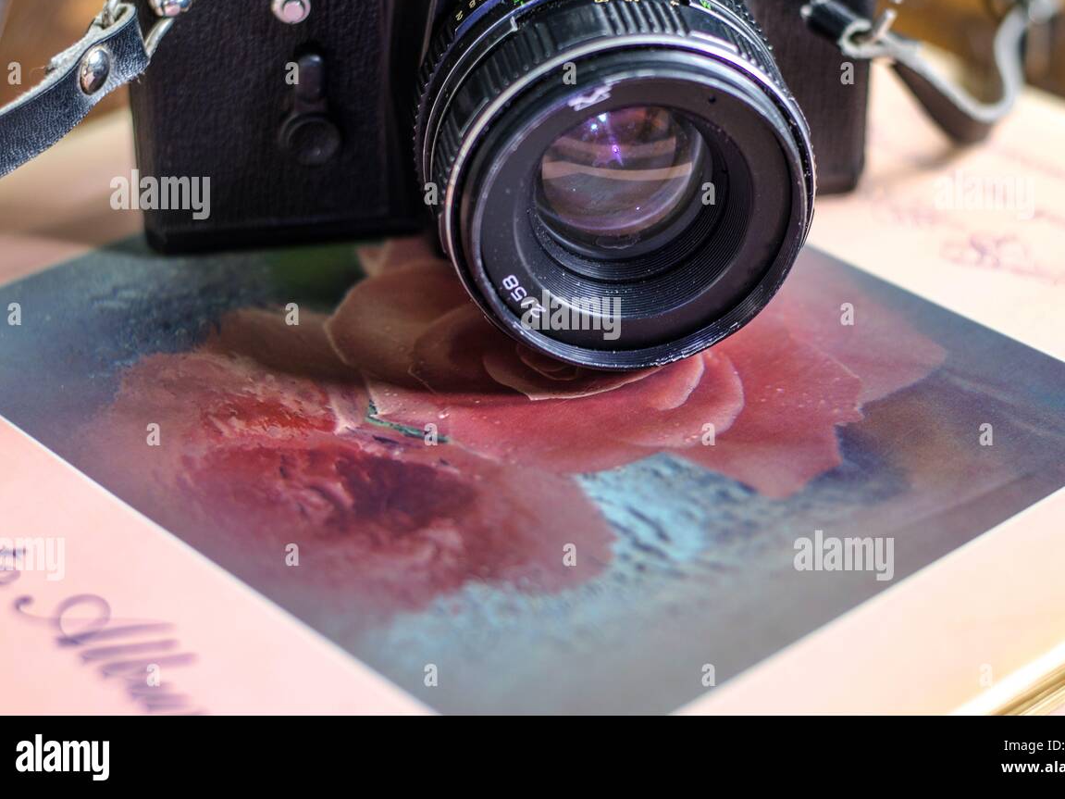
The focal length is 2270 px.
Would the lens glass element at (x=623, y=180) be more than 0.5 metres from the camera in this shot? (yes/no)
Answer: No.
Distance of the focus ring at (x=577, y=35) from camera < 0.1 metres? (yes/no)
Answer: No.
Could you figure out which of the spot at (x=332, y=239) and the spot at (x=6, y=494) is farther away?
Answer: The spot at (x=332, y=239).
